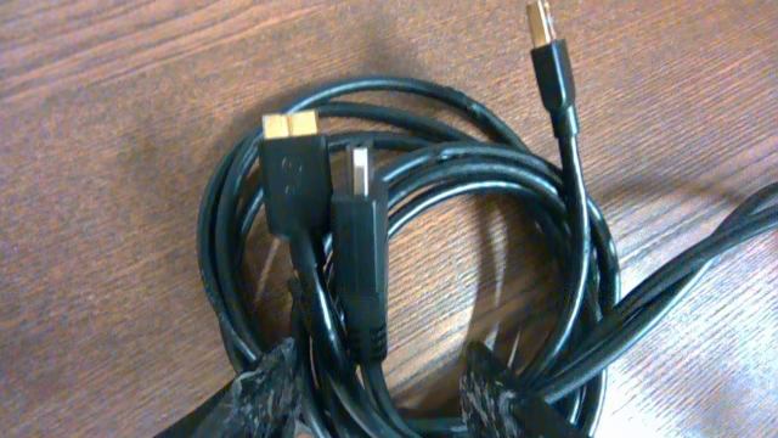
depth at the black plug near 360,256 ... 9 cm
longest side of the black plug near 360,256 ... 5 cm
